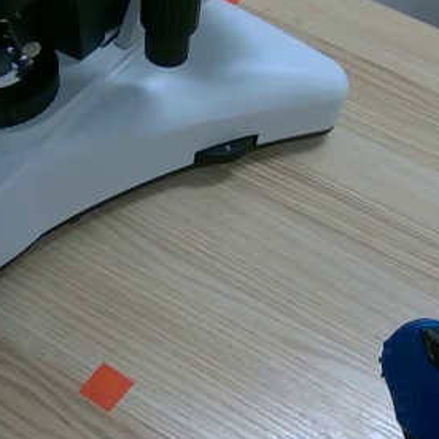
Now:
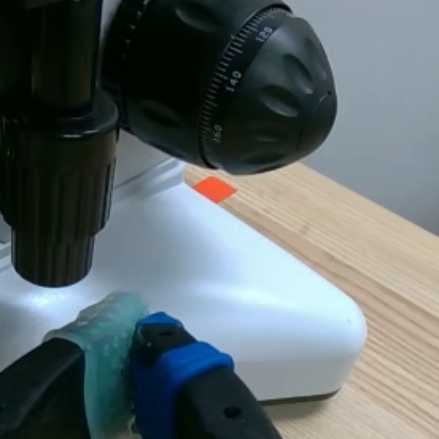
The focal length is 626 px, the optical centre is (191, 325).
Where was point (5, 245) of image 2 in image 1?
[129, 49]
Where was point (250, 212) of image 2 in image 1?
[257, 11]
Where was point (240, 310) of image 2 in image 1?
[267, 78]
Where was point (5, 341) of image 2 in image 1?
[140, 108]
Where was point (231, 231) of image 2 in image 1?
[253, 26]
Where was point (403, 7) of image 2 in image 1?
out of view
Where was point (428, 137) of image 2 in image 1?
out of view
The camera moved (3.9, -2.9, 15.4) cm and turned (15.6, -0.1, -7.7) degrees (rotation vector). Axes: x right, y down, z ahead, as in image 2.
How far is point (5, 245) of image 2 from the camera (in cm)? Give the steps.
Same point in image 1: (129, 49)
Lens distortion: small
Without the rotation = (129, 49) rotated by (-15.6, 0.1, 7.7) degrees = (159, 229)
Shift in x = 159 − 5 = 154 px
Pixels from centre = 159 − 191 = -32 px
Depth = (focal length × move right − pixels from centre × move ahead) / shift = (626 × 3.9 − (-32) × 15.4) / 154 = (2441.4 − (-492.8)) / 154 = 2934.2 / 154 = 19.1 cm
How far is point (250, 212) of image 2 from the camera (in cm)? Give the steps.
Same point in image 1: (257, 11)
Lens distortion: too large to triangulate
Estimated depth ≈ 36.4 cm
